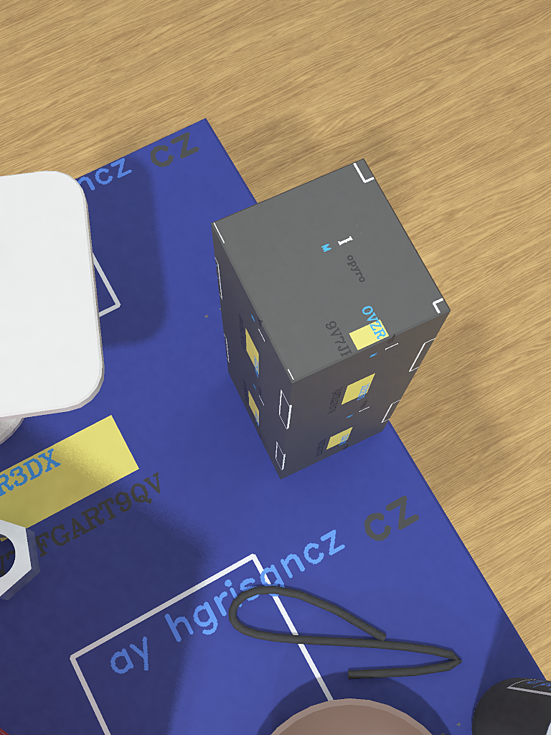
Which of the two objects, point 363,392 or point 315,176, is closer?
point 363,392

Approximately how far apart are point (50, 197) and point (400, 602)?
11.05 inches

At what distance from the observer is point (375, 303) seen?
0.335 metres

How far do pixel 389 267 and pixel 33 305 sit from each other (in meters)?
0.162

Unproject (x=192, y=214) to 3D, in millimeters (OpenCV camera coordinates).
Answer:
(-52, -95, 562)

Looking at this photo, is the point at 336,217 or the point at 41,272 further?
the point at 41,272

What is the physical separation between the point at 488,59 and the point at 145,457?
4.680 ft

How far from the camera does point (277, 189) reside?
1613mm

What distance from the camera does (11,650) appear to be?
0.484m

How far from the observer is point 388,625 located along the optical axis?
0.491 m

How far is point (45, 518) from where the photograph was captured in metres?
0.505

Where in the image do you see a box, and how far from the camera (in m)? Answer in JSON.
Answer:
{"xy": [323, 314], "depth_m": 0.333}

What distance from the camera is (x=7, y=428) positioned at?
0.512 metres

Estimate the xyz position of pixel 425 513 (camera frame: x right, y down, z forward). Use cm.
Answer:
(8.5, 8.2, 50.9)

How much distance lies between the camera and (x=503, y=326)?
1543 mm

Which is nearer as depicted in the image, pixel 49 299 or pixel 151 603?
pixel 49 299

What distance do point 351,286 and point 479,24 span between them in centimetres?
156.5

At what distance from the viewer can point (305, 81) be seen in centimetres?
168.1
